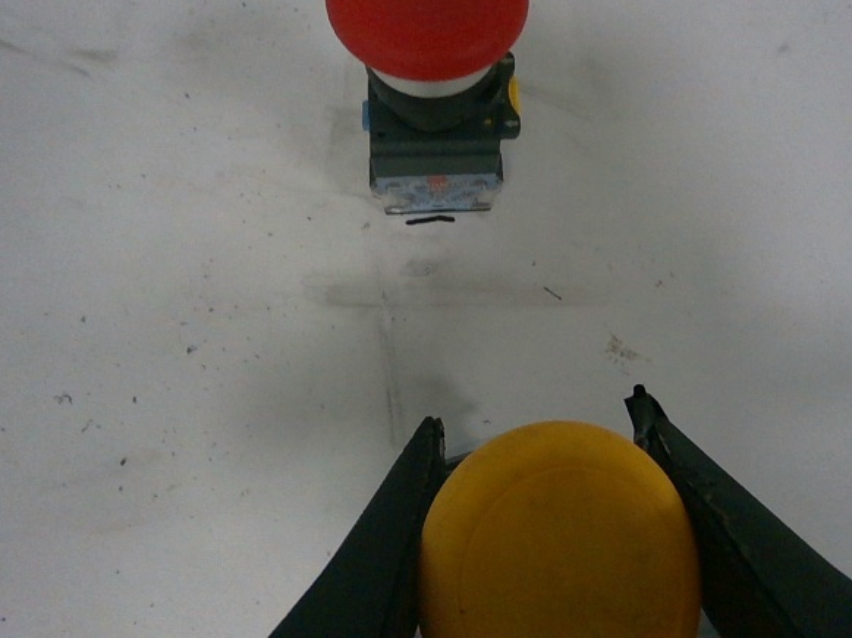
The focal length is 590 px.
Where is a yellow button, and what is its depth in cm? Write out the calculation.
Pixel: (559, 536)
Edges: (424, 530), (691, 530)
Apparent size = 691 − 424 = 267 px
True size ≈ 3.5 cm
Distance = focal length × true size ÷ apparent size = 590 × 3.5 ÷ 267 = 7.7 cm
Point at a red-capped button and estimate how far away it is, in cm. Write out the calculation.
Pixel: (426, 6)
Edges: (327, 8), (527, 8)
Apparent size = 527 − 327 = 200 px
True size ≈ 3.8 cm
Distance = focal length × true size ÷ apparent size = 590 × 3.8 ÷ 200 = 11.2 cm
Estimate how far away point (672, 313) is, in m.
0.17
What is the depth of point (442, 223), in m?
0.18
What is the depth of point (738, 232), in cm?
17.9
